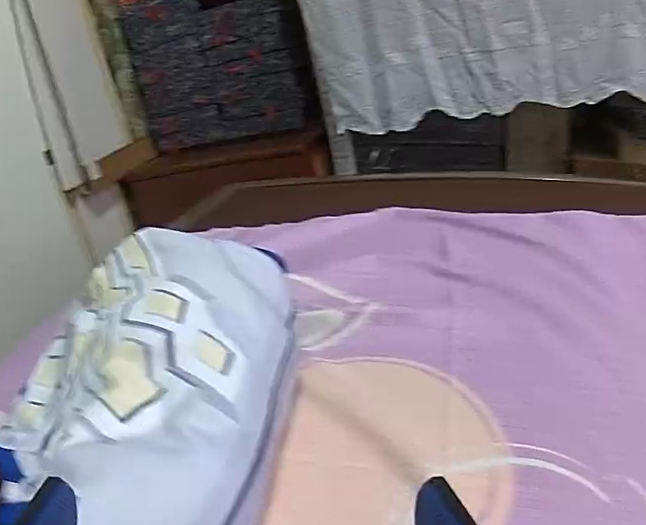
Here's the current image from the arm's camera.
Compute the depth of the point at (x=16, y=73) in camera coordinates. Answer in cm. 110.1
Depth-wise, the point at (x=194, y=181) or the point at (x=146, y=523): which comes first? point at (x=146, y=523)
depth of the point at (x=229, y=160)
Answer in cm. 132.8
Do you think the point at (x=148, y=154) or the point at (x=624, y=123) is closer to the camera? point at (x=624, y=123)
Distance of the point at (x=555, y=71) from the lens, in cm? 96.1
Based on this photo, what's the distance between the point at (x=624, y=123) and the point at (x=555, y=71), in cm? 23.1
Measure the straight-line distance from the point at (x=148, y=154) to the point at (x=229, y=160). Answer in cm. 36.2
